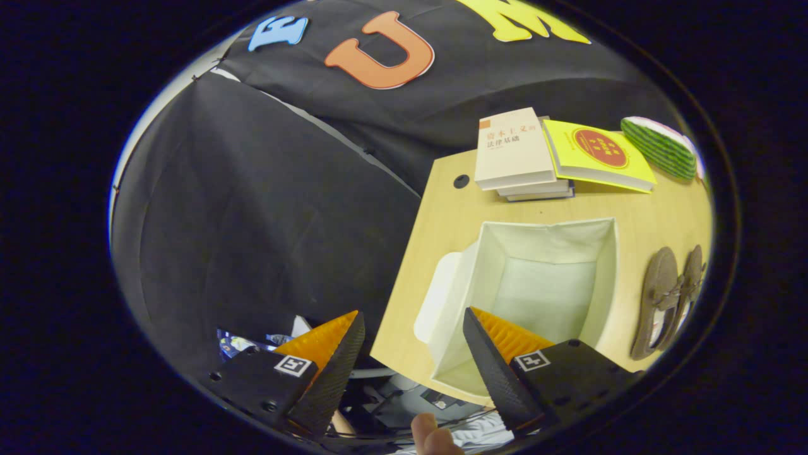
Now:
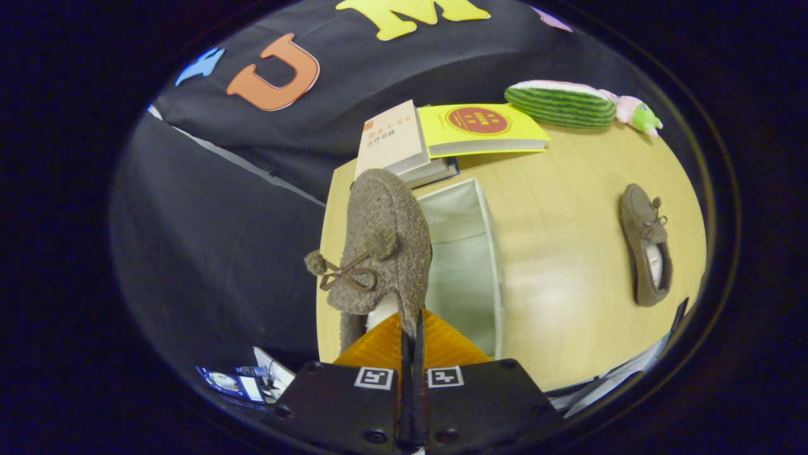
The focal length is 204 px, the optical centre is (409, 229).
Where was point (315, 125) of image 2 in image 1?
[425, 111]
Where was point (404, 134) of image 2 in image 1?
[530, 144]
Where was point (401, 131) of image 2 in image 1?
[526, 140]
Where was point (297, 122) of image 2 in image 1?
[405, 105]
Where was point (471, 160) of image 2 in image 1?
[588, 187]
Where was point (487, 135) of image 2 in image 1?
[611, 167]
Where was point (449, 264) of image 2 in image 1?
[549, 284]
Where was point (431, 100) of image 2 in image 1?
[548, 112]
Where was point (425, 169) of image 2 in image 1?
[549, 185]
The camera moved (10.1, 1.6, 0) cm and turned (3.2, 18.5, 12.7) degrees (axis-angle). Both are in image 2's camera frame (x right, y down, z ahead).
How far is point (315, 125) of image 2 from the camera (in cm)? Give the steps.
Same point in image 1: (425, 111)
Lens distortion: too large to triangulate
Depth by eye ≈ 56.1 cm
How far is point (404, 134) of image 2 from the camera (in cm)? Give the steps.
Same point in image 1: (530, 144)
Lens distortion: too large to triangulate
Depth by eye ≈ 39.7 cm
